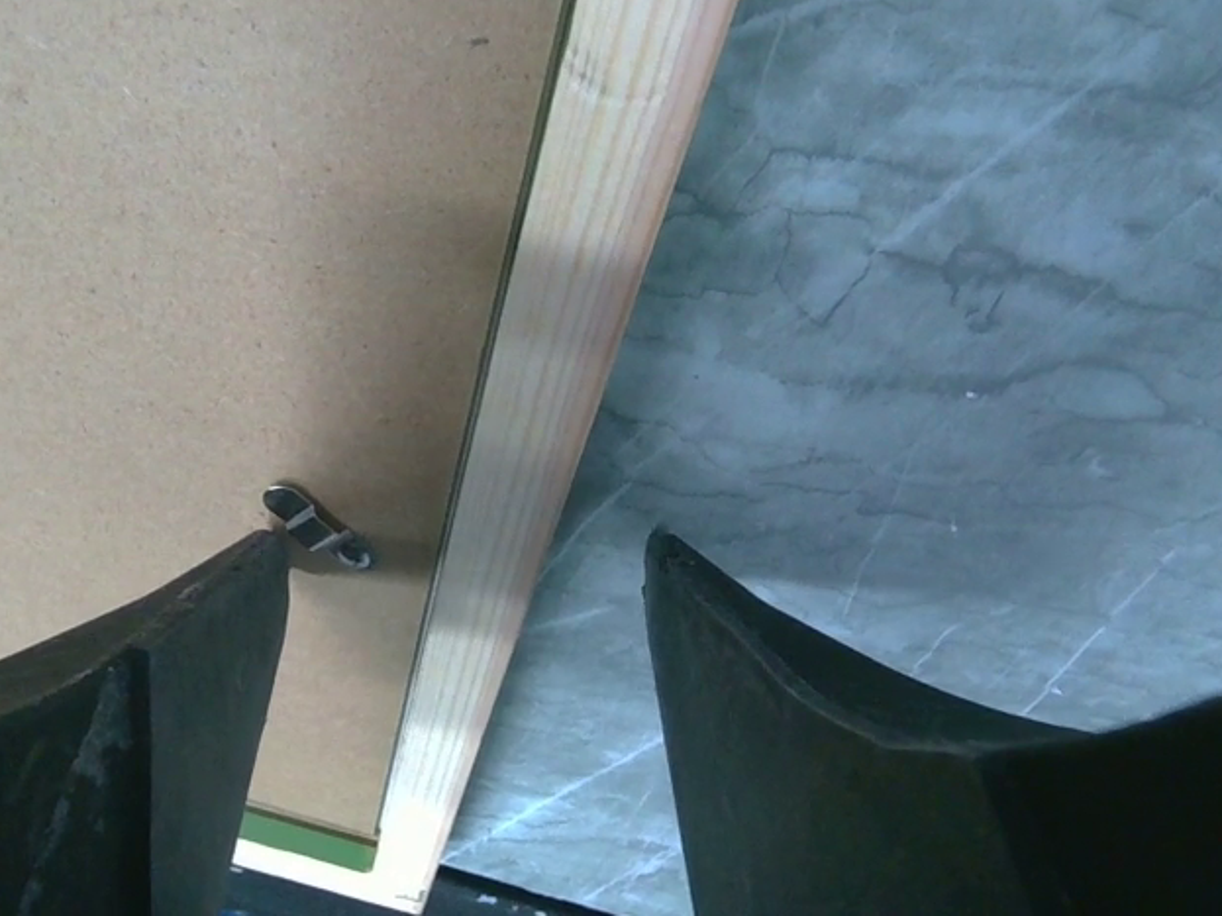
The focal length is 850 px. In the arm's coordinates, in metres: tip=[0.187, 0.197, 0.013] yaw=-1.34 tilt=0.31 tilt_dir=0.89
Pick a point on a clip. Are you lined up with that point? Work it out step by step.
Clip: at (316, 522)
Spot straight below the gripper: (463, 548)
Error right in the image: about -0.024 m
Error up in the image: about 0.006 m
Image right, in the arm's axes = (cos(yaw), sin(yaw)) = (cos(-1.34), sin(-1.34)) = (0.229, -0.973)
Image up, in the arm's axes = (-sin(yaw), cos(yaw)) = (0.973, 0.229)
Move = error right * image right + error up * image up = -0.024 * (0.229, -0.973) + 0.006 * (0.973, 0.229) = (0.000, 0.025) m
New position = tip + move = (0.187, 0.197) + (0.000, 0.025) = (0.187, 0.222) m
Distance to move = sqrt(0.000^2 + 0.025^2) = 0.025 m
Lined up (within 0.02 m)? 0.025 >= 0.02, so no
